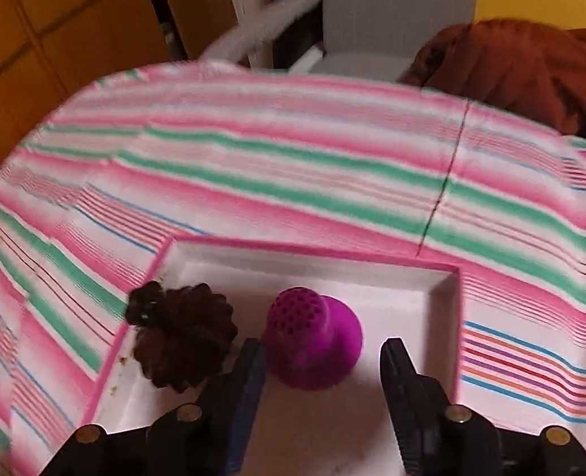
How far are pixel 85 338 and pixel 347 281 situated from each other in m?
0.20

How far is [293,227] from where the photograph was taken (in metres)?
0.24

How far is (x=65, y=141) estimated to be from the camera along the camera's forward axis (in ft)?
1.48

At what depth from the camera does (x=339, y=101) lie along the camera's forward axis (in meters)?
0.32

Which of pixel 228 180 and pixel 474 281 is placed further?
pixel 228 180

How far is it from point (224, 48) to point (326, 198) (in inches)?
17.58

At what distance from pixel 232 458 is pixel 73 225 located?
313 mm

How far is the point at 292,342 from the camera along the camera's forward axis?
15.1 cm

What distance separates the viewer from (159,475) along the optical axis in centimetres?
5.5

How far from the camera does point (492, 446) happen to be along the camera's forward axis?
2.27 inches

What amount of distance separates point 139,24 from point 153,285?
3.261 feet

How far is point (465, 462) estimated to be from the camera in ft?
0.18

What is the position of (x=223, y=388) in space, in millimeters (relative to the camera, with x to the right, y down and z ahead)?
(-20, 42, 89)

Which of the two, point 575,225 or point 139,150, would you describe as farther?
point 139,150

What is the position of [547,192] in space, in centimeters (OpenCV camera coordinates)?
(19.2, -3.7, 21.1)

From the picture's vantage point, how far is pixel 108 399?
0.578ft

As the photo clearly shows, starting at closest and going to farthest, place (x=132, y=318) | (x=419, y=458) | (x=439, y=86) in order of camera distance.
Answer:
(x=419, y=458)
(x=132, y=318)
(x=439, y=86)

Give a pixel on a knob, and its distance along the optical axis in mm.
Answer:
[186, 340], 167 mm
